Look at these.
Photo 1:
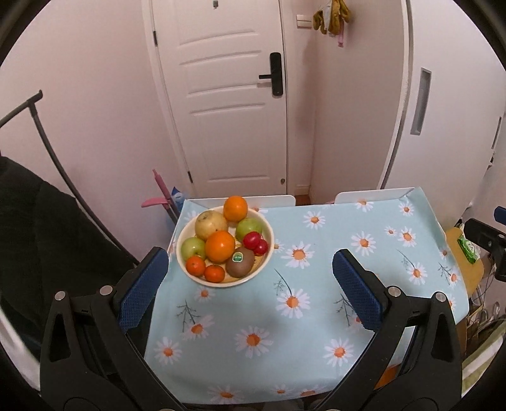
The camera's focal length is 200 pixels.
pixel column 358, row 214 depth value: 42.0 cm
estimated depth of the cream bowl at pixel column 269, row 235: 36.0 cm
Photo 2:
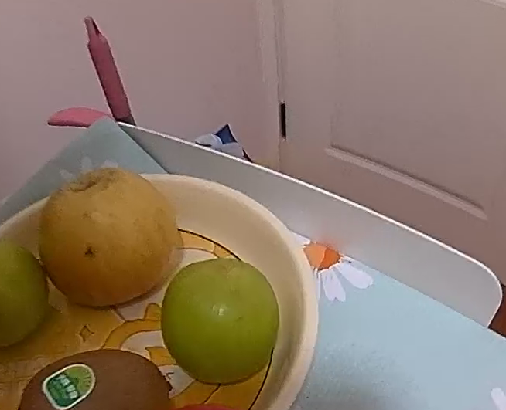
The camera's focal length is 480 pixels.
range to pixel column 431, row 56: 97.3 cm
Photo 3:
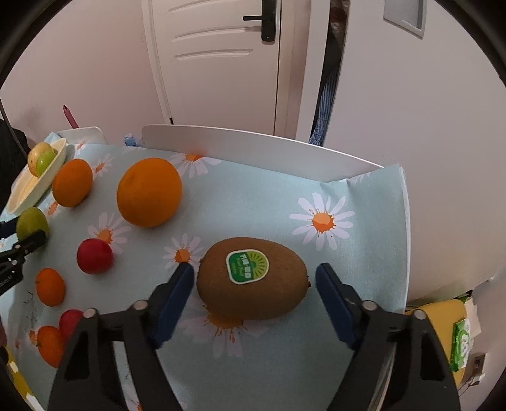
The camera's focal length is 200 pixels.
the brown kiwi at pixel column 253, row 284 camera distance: 8.9 cm
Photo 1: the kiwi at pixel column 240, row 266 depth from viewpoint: 31.1 cm
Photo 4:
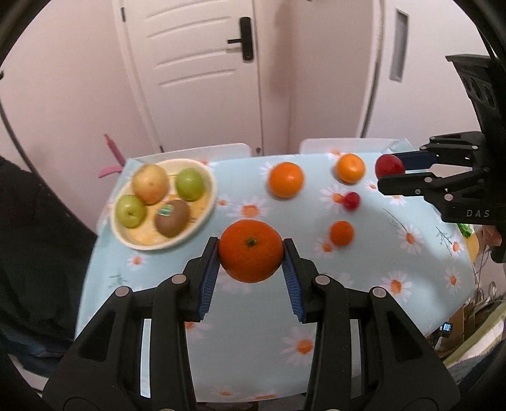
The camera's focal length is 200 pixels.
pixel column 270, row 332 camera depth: 17.9 cm
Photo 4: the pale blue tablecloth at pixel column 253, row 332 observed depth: 18.0 cm
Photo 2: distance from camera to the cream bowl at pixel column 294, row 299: 20.1 cm
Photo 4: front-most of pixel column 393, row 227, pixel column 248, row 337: Pixel column 248, row 337
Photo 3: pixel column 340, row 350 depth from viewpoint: 9.0 cm
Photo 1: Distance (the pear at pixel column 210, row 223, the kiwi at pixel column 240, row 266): 10.3 cm
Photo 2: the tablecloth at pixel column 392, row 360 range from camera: 20.8 cm
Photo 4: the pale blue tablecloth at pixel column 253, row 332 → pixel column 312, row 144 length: 33.8 cm
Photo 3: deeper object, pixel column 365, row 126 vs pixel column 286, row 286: Pixel column 365, row 126
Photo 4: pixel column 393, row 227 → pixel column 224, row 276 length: 28.4 cm
